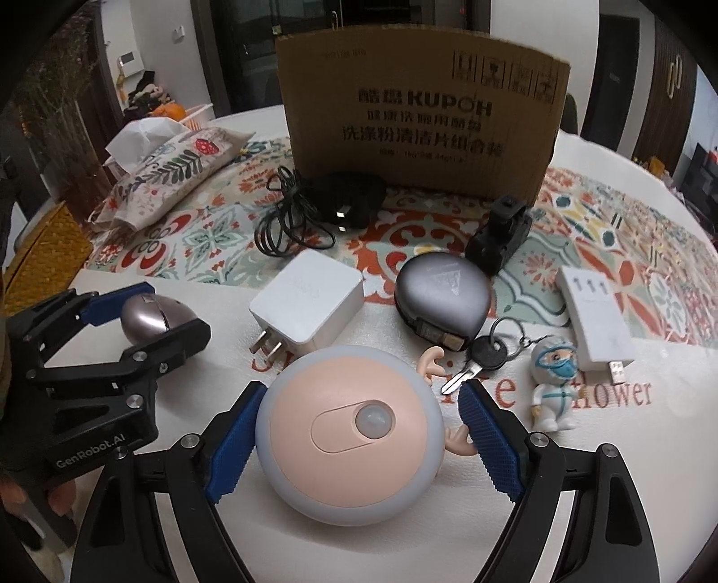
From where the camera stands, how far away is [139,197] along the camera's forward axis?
0.206 metres

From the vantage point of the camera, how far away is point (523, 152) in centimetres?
17.1

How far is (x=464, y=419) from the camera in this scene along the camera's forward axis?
4.13 inches

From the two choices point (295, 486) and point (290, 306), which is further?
point (290, 306)

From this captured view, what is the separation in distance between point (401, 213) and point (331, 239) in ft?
0.205

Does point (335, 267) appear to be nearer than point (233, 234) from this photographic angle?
Yes

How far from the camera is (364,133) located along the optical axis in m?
0.195

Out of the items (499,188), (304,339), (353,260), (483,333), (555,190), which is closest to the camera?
(304,339)

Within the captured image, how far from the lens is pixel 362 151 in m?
0.210

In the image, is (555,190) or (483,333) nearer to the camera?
(483,333)

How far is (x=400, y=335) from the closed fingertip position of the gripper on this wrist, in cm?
3.7

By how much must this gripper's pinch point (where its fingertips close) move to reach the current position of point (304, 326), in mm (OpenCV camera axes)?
(-29, -28, 2)

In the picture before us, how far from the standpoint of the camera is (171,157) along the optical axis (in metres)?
0.237

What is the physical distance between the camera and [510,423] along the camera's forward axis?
0.077m

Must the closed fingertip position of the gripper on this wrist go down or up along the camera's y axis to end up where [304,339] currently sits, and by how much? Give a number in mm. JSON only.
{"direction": "up", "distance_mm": 22}

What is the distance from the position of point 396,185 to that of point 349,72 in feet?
0.378

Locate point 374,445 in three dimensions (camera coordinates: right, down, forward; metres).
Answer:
(0.004, 0.043, 0.080)

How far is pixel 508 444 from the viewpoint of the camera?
69mm

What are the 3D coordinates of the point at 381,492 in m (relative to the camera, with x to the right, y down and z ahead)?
(0.006, 0.058, 0.074)

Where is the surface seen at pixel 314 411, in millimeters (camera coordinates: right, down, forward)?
(-16, 33, 85)

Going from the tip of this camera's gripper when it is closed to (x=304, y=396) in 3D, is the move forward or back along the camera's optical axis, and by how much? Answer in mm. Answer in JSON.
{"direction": "back", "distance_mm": 41}

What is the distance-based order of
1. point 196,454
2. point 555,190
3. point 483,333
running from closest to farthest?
point 196,454 < point 483,333 < point 555,190

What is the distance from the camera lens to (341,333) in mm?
154

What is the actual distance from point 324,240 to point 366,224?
1.30 inches

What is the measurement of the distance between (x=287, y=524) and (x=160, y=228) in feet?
1.014

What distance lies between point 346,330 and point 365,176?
0.426ft

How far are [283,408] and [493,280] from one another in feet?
0.496
